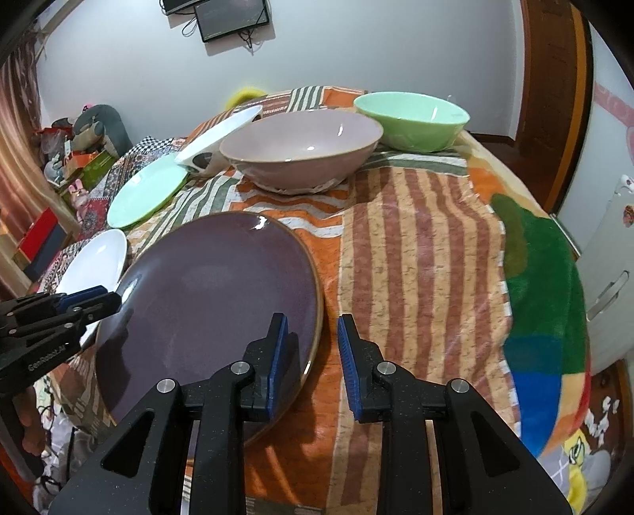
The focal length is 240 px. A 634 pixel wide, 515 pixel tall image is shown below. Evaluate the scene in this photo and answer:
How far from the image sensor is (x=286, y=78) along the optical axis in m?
1.148

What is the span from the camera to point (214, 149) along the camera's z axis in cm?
24.2

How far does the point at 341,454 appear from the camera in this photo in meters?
0.094

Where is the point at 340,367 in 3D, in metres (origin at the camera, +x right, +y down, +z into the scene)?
(0.016, 0.056, 0.122)

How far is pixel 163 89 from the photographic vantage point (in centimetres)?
103.8

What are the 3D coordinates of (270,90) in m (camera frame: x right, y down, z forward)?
(-0.237, -1.044, 1.194)

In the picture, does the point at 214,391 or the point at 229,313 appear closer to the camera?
the point at 214,391

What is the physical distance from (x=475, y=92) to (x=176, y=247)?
2069mm

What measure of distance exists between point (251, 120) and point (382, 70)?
1.444 meters

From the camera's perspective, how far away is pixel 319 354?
0.126 meters

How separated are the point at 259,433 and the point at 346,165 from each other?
182 millimetres

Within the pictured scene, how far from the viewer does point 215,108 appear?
122.7 cm

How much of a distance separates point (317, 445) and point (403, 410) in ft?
0.223

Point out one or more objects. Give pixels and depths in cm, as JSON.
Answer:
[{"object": "striped patchwork cloth", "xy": [419, 253], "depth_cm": 15.5}]

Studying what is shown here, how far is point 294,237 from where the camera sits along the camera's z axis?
0.160 meters

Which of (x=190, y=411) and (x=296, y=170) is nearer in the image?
(x=190, y=411)

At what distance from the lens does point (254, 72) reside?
3.576ft

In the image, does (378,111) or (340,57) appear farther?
(340,57)
